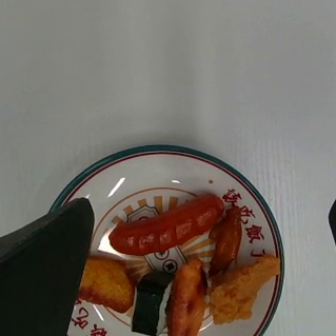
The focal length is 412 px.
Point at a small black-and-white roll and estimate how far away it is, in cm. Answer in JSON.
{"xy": [152, 300], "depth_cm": 30.3}
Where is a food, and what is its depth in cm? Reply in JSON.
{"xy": [165, 224], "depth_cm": 32.1}
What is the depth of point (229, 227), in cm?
33.3
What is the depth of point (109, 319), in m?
0.340
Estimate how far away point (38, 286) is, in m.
0.104
